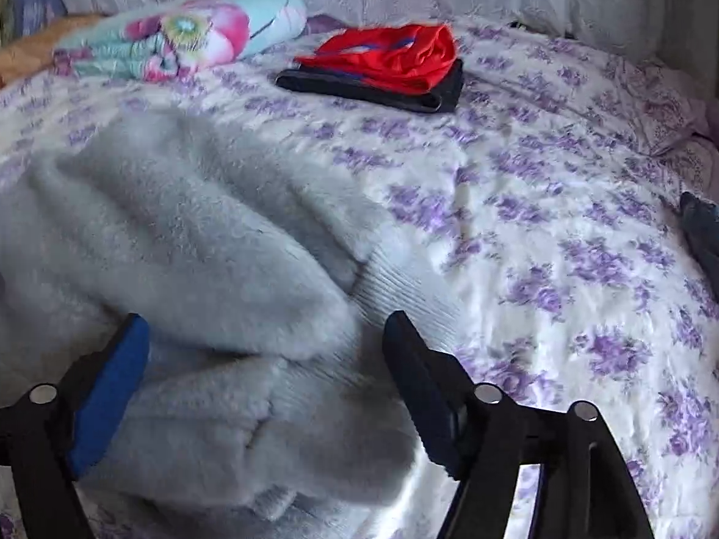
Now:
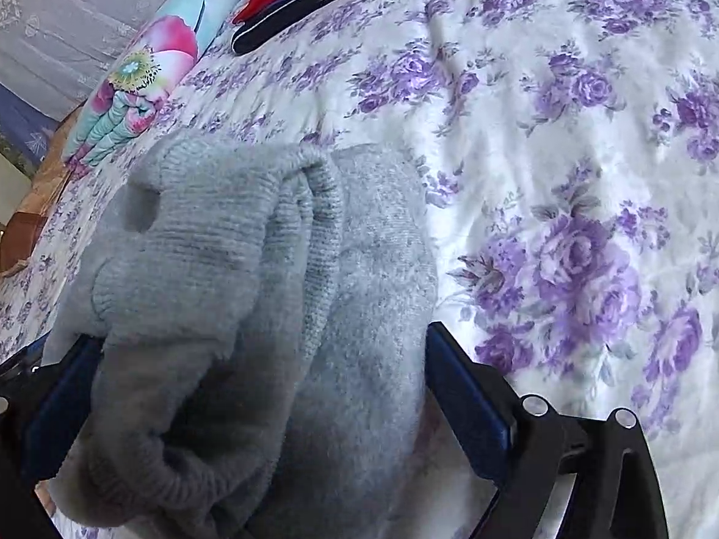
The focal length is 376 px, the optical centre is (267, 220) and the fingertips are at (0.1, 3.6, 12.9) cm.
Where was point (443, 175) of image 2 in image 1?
[438, 297]
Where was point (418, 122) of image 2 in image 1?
[431, 251]
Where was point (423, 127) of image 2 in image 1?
[433, 257]
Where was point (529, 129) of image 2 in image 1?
[501, 300]
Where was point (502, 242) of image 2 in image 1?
[463, 357]
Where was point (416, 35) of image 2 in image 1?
[446, 187]
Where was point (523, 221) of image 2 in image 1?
[479, 351]
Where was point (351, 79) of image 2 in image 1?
[387, 185]
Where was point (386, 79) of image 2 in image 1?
[414, 204]
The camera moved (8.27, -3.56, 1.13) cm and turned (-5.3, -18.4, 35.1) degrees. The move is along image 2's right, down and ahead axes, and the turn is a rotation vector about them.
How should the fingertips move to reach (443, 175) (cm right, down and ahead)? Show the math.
Same point in image 1: (438, 297)
Lens distortion: too large to triangulate
Estimated depth ≈ 14.7 cm
Right of the camera ≈ 7.5 cm
Down from the camera ≈ -1.9 cm
Offset = (right, down, depth) − fingertips = (7.5, -1.9, 14.7) − (0.1, 3.6, 12.9) = (7.4, -5.5, 1.8) cm
If I closed now, would that point be between the fingertips? no
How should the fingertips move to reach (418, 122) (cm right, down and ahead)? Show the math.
Same point in image 1: (431, 251)
Lens distortion: significant, but it mostly cancels in the depth
Without the rotation = (431, 251) rotated by (5.3, 18.4, -35.1) degrees = (572, 55)
Shift in x = 572 − 418 = 154 px
Pixels from centre = 572 − 267 = 305 px
Depth = (focal length × move right − pixels from centre × move ahead) ÷ shift = (376 × 8.27 − 305 × 1.13) ÷ 154 = (3109.52 − 344.65) ÷ 154 = 2764.87 ÷ 154 = 18.0 cm
Right of the camera ≈ 7.8 cm
Down from the camera ≈ -5.1 cm
Offset = (right, down, depth) − fingertips = (7.8, -5.1, 18.0) − (0.1, 3.6, 12.9) = (7.7, -8.7, 5.1) cm
If I closed now, would that point be between the fingertips? no
